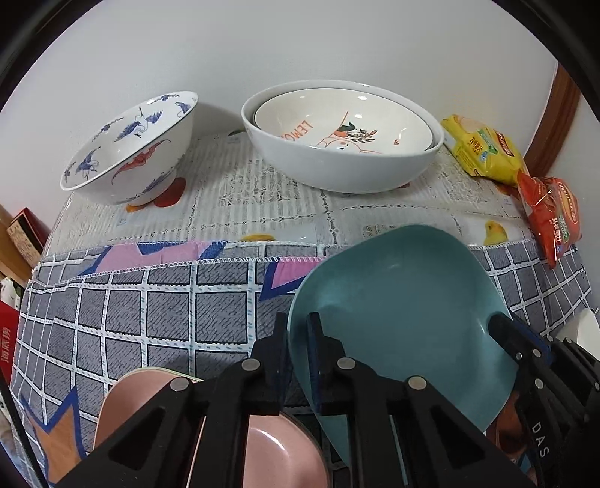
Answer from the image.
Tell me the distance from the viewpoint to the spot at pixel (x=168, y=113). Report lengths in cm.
~21.9 centimetres

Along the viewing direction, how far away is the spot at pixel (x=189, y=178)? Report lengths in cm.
~23.1 centimetres

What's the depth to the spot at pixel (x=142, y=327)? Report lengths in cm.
~13.6 centimetres

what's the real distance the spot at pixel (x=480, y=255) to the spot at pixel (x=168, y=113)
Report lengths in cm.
~38.5 centimetres

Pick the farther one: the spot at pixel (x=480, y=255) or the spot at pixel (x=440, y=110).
the spot at pixel (x=440, y=110)

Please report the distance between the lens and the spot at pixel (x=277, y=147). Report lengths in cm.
~14.9 centimetres

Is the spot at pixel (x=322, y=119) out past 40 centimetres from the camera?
no

